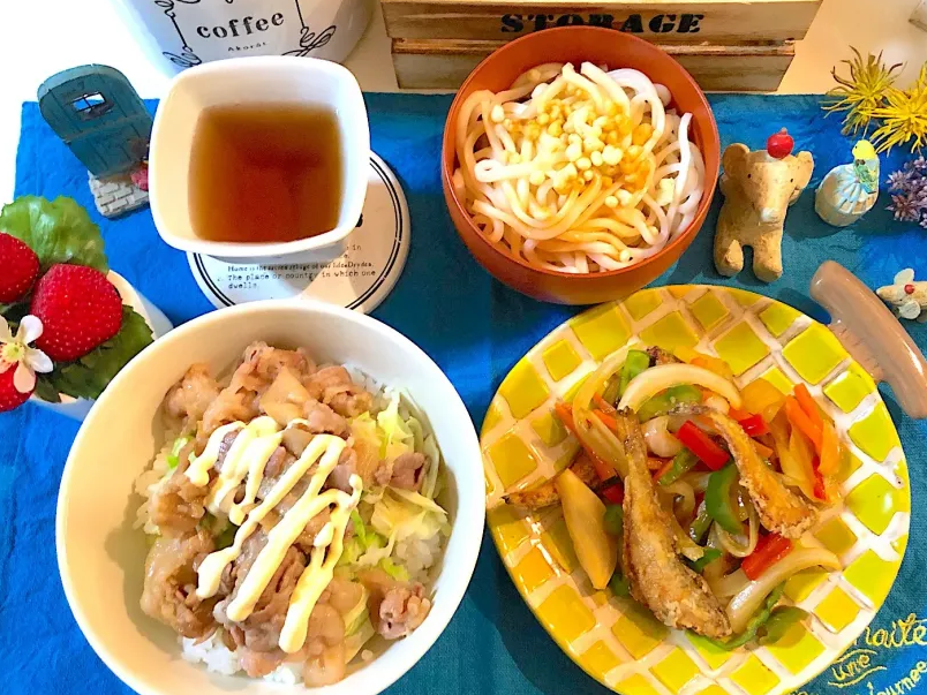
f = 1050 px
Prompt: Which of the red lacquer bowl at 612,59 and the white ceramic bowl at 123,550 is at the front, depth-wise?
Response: The white ceramic bowl, by the look of it.

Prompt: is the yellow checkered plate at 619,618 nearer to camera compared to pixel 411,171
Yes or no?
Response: Yes

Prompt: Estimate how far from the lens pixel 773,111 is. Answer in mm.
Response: Estimated at 475 millimetres.

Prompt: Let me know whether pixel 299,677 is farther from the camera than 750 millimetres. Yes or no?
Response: No

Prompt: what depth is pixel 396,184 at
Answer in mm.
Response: Approximately 458 millimetres.

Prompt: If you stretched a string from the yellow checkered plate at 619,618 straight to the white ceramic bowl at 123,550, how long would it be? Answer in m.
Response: Roughly 0.183 metres in a straight line.

